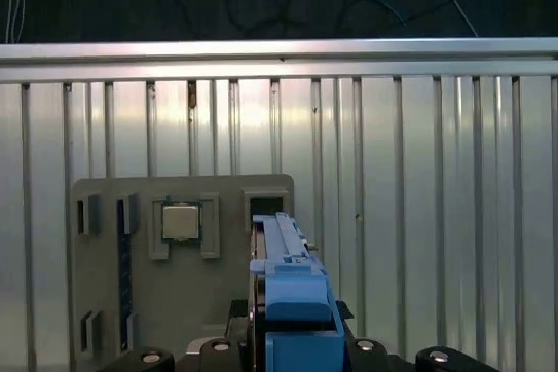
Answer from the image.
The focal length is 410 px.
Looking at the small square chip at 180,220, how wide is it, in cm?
3.3 cm

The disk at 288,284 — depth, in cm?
11.9 cm

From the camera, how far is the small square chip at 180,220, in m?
0.371 m

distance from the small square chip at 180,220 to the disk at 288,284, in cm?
26.5 cm

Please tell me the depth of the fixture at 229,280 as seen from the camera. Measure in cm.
38.4 cm

